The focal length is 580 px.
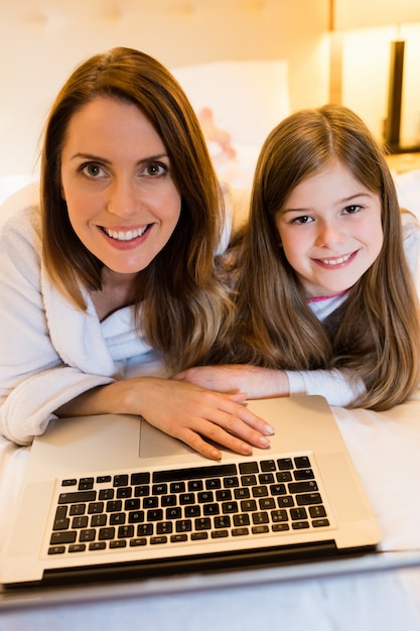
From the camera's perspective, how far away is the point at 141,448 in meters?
0.87

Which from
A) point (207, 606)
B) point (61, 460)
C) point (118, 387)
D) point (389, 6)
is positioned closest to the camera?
point (207, 606)

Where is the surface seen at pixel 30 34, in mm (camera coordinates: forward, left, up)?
(1847, 573, 897)

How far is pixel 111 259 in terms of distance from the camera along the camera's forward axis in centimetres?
95

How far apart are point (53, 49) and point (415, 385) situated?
157cm

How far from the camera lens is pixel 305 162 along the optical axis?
0.94 metres

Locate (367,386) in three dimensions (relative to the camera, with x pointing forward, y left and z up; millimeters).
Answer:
(1042, -283, -128)

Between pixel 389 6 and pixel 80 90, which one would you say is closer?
pixel 80 90

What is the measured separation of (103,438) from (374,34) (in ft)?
6.37

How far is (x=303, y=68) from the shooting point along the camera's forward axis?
2.09 m

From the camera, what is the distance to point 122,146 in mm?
829

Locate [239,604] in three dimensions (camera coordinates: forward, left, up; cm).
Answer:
(67, -3, -33)

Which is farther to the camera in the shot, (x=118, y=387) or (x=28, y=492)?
(x=118, y=387)

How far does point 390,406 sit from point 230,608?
483 millimetres

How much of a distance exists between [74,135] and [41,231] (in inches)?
7.8

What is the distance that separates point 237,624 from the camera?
65 cm

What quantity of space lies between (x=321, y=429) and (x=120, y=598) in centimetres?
37

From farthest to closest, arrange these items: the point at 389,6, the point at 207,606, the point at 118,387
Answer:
1. the point at 389,6
2. the point at 118,387
3. the point at 207,606

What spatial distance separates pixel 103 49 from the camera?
1935 mm

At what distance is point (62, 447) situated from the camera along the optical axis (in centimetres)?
88

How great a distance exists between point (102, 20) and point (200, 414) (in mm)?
1526

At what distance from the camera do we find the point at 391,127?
2.21 meters

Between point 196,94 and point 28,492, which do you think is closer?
point 28,492
